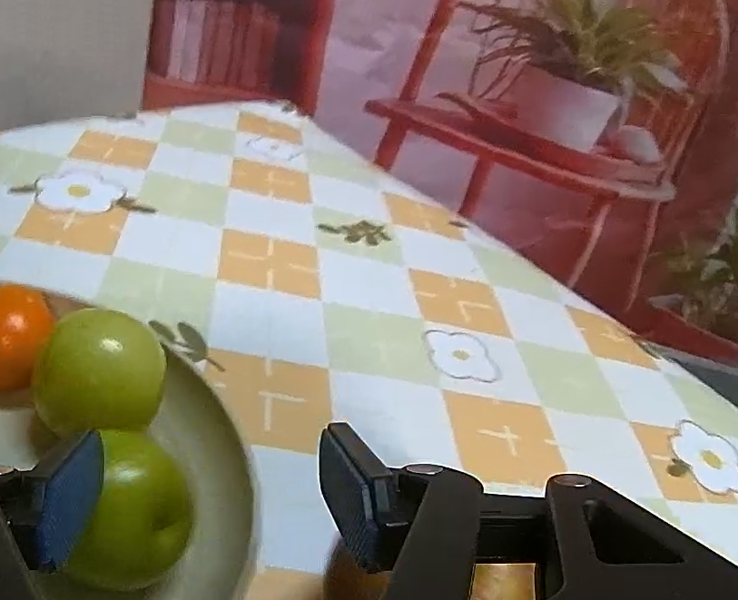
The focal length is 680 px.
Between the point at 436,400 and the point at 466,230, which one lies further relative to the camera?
the point at 466,230

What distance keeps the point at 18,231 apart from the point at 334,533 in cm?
22.9

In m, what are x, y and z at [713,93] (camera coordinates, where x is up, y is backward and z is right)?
(0.268, -0.816, 0.489)

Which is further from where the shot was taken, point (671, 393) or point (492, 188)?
point (492, 188)

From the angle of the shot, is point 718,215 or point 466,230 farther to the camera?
point 718,215

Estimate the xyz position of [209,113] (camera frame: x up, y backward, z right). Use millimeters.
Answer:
(156, -539, -130)

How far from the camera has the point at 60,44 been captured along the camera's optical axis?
99.4cm

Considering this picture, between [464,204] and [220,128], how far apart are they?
447 millimetres

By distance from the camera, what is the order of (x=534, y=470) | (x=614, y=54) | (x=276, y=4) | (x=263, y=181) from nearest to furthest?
1. (x=534, y=470)
2. (x=263, y=181)
3. (x=276, y=4)
4. (x=614, y=54)

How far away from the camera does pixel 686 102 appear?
0.823 m

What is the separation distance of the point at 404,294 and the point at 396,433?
113 mm

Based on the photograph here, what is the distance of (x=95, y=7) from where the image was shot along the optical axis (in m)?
0.967

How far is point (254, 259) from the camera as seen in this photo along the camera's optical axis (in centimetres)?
36.4

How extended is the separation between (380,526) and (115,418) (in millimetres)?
129

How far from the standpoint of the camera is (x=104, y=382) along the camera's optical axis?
200 millimetres

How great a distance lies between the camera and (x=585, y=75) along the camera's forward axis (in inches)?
31.49

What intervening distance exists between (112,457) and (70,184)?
0.268 metres

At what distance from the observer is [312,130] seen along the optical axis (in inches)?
22.69

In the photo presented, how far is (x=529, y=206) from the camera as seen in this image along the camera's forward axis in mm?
892

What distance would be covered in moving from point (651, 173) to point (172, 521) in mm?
871

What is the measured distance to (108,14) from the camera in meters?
0.974

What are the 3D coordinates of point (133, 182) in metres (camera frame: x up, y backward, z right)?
(0.073, -0.399, -0.145)

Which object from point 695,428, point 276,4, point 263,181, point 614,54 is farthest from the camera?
point 614,54
